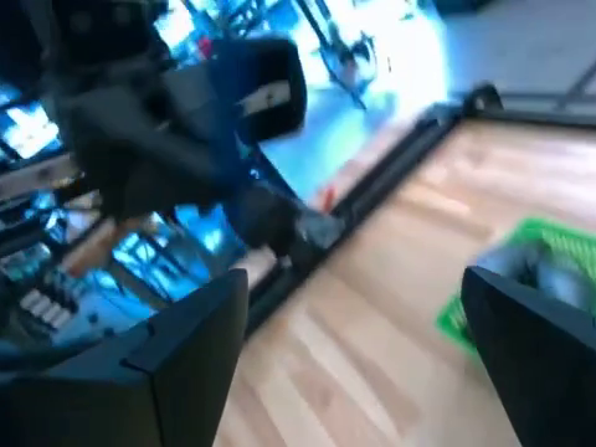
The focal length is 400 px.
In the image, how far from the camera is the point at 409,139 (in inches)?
27.83

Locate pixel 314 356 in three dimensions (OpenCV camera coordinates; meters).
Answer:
(0.022, 0.168, 0.511)

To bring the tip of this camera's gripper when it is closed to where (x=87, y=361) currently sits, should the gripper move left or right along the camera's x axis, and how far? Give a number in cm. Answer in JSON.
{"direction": "left", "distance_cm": 5.0}

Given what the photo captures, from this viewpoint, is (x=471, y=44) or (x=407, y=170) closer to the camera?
(x=407, y=170)

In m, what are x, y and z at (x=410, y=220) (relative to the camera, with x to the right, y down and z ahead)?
(0.165, -0.005, 0.585)

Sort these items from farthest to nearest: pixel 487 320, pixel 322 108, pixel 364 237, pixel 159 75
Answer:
1. pixel 322 108
2. pixel 364 237
3. pixel 159 75
4. pixel 487 320

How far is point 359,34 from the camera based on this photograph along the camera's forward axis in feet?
11.27

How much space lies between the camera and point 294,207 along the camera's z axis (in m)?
0.59

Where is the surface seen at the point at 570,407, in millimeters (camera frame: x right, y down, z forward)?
(47, 32, 66)

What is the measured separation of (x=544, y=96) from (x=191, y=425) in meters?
2.41

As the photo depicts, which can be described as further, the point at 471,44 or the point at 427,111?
the point at 471,44

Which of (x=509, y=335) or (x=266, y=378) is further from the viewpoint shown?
(x=266, y=378)

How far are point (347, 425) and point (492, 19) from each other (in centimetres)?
341.3

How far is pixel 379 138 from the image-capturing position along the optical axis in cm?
77.8

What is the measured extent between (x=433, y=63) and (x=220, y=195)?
3266 millimetres

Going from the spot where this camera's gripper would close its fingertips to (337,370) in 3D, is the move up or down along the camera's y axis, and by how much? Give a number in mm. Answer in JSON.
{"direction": "down", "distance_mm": 155}

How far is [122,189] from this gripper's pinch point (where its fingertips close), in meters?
0.13

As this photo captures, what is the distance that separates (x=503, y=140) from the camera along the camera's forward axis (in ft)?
1.92

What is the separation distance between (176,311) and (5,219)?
0.15 m

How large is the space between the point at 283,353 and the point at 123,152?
42.9 cm

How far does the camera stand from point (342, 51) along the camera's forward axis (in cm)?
339.8

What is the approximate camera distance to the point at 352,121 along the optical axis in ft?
9.89

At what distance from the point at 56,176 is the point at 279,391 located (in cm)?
40.3

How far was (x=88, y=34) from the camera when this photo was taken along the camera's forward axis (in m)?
0.20

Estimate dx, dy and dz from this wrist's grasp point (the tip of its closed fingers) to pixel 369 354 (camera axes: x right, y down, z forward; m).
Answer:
(0.065, 0.133, 0.357)

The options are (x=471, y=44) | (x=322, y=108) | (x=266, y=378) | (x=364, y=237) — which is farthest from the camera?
(x=322, y=108)

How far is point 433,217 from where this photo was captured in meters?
0.56
